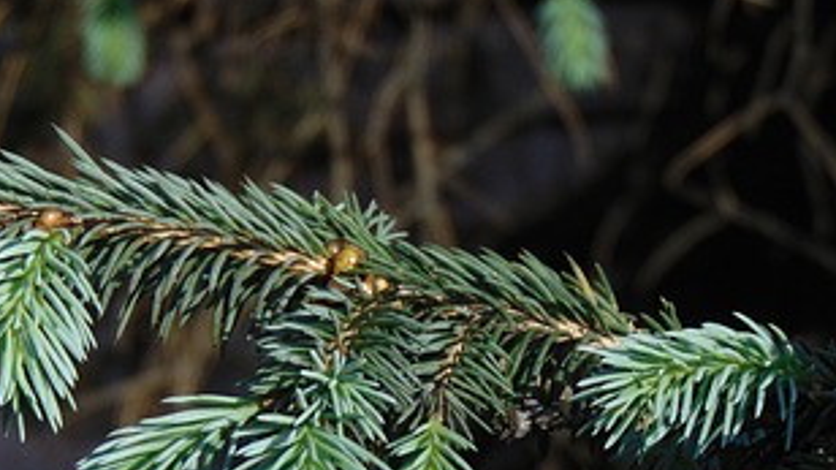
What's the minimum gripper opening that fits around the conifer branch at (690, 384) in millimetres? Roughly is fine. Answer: Around 35 millimetres.
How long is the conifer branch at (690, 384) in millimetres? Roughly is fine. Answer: Around 62 millimetres.
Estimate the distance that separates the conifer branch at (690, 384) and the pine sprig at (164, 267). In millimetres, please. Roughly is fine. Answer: Around 156 millimetres.
